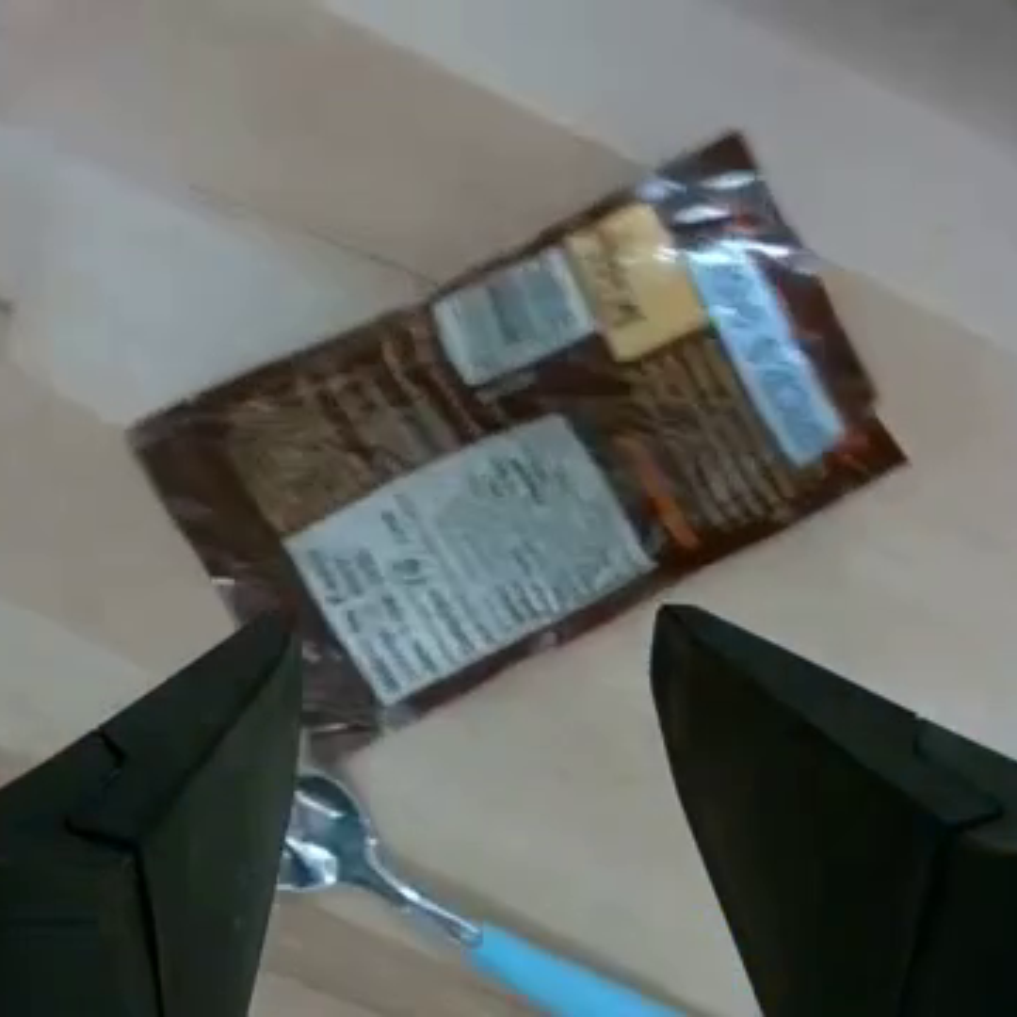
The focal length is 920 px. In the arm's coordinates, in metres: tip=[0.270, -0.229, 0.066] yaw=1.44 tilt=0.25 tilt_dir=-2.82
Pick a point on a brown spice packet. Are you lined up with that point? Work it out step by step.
Brown spice packet: pixel (476, 470)
Where the gripper would land: (506, 551)
Offset right in the image ≈ -0.006 m
Offset up in the image ≈ 0.015 m
Image right, in the arm's axes = (cos(yaw), sin(yaw)) = (cos(1.44), sin(1.44)) = (0.130, 0.991)
Image up, in the arm's axes = (-sin(yaw), cos(yaw)) = (-0.991, 0.130)
Move = offset right × image right + offset up × image up = -0.006 × (0.130, 0.991) + 0.015 × (-0.991, 0.130) = (-0.016, -0.004) m
Goal = tip + move = (0.270, -0.229) + (-0.016, -0.004) = (0.254, -0.233) m
Length of the move = √((-0.016)² + (-0.004)²) = 0.016 m
Lined up (within 0.02 m)? 0.016 < 0.02, so yes
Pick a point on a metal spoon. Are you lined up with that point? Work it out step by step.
Metal spoon: pixel (331, 843)
Where the gripper would land: (506, 551)
Offset right in the image ≈ -0.037 m
Offset up in the image ≈ -0.066 m
Image right, in the arm's axes = (cos(yaw), sin(yaw)) = (cos(1.44), sin(1.44)) = (0.130, 0.991)
Image up, in the arm's axes = (-sin(yaw), cos(yaw)) = (-0.991, 0.130)
Move = offset right × image right + offset up × image up = -0.037 × (0.130, 0.991) + (-0.066) × (-0.991, 0.130) = (0.061, -0.045) m
Goal = tip + move = (0.270, -0.229) + (0.061, -0.045) = (0.331, -0.274) m
Length of the move = √(0.061² + (-0.045)²) = 0.076 m
Lined up (within 0.02 m)? 0.076 ≥ 0.02, so no
